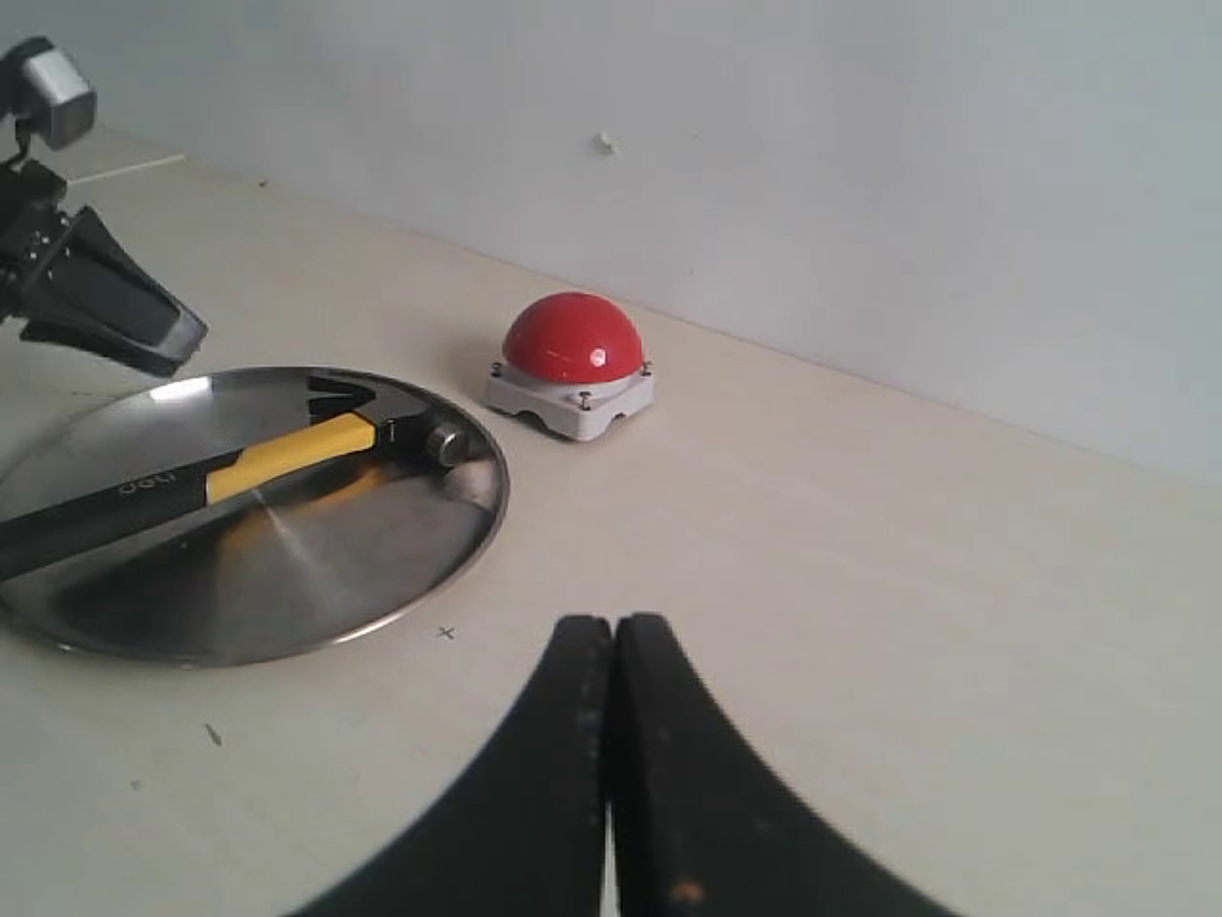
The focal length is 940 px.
How wide is the red button where the fingers would close on it (centimeters)? Roughly is fine. Reply in plain English.
Answer: Just about 8 centimeters.
What's the distance between the black handle at x=73, y=526 and the red button at x=575, y=339 (centimeters)? Roughly is fine. Reply in plain English.
Answer: Straight line: 29 centimeters.
In terms of depth, which comes first from the camera: the black handle at x=73, y=526 or the red button? Reply in plain English.
Answer: It looks like the black handle is nearer.
